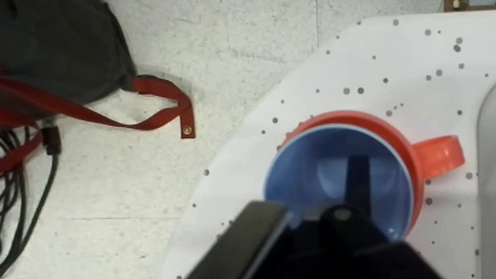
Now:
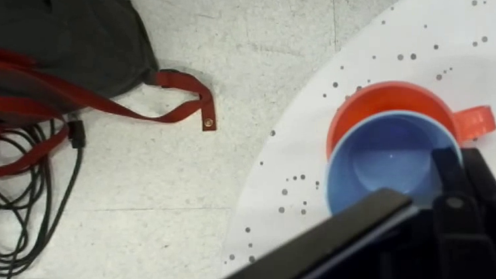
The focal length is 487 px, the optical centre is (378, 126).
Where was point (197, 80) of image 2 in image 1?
[176, 86]
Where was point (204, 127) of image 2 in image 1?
[183, 134]
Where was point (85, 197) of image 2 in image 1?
[60, 205]
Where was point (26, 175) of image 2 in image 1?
[0, 181]
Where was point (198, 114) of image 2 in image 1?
[176, 121]
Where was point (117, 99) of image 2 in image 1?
[92, 105]
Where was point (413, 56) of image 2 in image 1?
[360, 90]
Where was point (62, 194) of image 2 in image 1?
[37, 202]
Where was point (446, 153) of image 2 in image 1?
moved
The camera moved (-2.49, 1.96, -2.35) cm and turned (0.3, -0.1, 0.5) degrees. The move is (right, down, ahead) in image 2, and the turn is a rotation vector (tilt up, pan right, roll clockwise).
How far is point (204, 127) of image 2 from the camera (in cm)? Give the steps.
Same point in image 1: (183, 134)
Lens distortion: small
Corrected for the turn = (183, 134) rotated by (-0.3, 0.1, -0.5) degrees = (184, 138)
Parallax in x = 184 - 204 = -20 px
Pixels from centre = 184 - 378 = -194 px
Depth = (focal length * move right - pixels from centre * move ahead) / parallax = (487 * (-2.49) - (-194) * (-2.35)) / (-20) = (-1212.63 - 455.9) / (-20) = -1668.53 / (-20) = 83.4 cm
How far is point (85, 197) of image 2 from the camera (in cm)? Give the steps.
Same point in image 1: (60, 205)
Lens distortion: small
Corrected for the turn = (60, 205) rotated by (-0.3, 0.1, -0.5) degrees = (62, 210)
Parallax in x = 62 - 85 = -23 px
Pixels from centre = 62 - 378 = -316 px
Depth = (focal length * move right - pixels from centre * move ahead) / parallax = (487 * (-2.49) - (-316) * (-2.35)) / (-23) = (-1212.63 - 742.6) / (-23) = -1955.23 / (-23) = 85.0 cm
